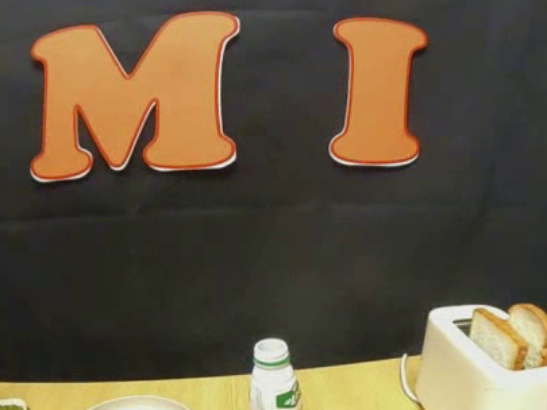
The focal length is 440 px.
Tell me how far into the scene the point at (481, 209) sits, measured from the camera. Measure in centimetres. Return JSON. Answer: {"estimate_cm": 72.3}
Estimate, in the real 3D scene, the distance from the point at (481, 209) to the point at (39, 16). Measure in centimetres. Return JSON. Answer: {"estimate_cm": 89.2}
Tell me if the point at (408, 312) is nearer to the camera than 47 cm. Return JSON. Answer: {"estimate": false}
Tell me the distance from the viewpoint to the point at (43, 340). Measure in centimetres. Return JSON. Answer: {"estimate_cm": 68.0}
